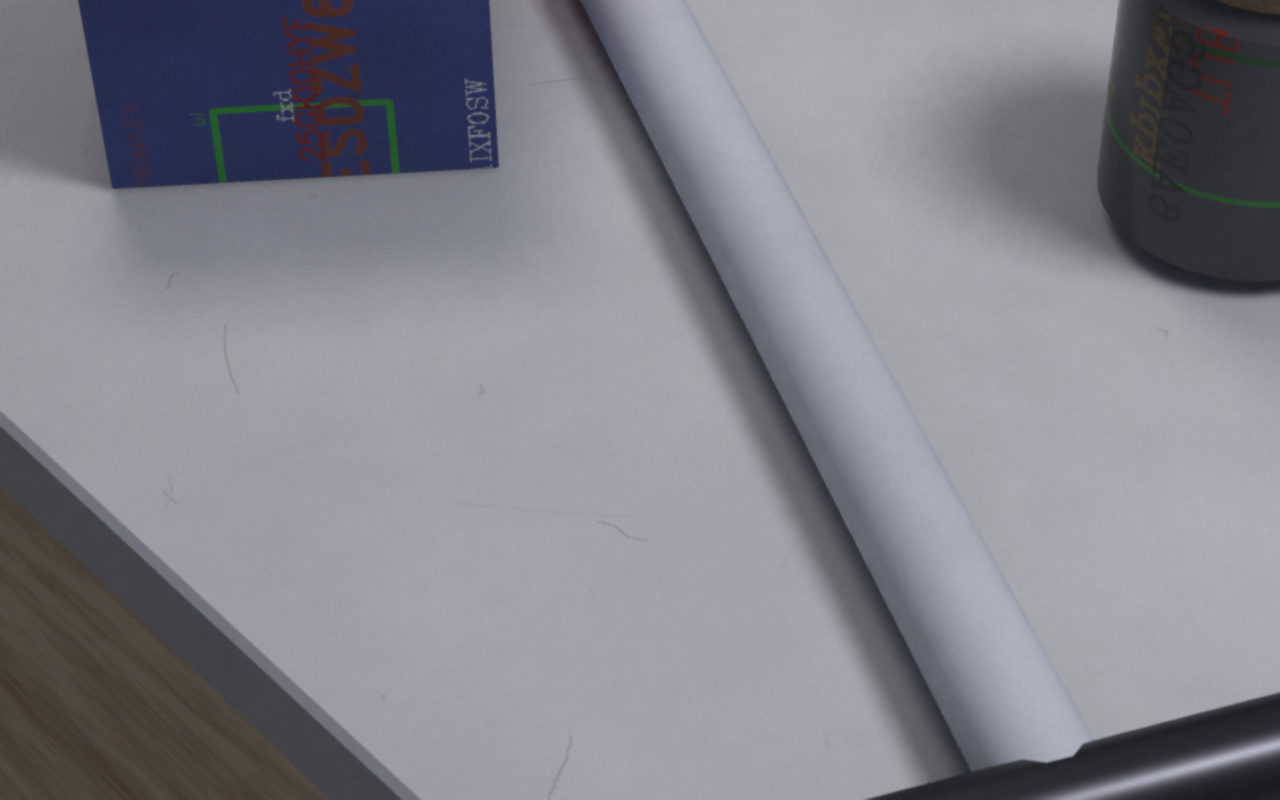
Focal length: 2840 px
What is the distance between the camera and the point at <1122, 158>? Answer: Approx. 27.2 in
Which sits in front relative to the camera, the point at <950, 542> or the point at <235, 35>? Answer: The point at <950, 542>
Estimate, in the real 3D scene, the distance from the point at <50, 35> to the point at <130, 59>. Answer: Approx. 3.4 in
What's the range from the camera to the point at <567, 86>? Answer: Approx. 29.9 in
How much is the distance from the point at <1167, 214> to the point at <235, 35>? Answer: Approx. 9.1 in
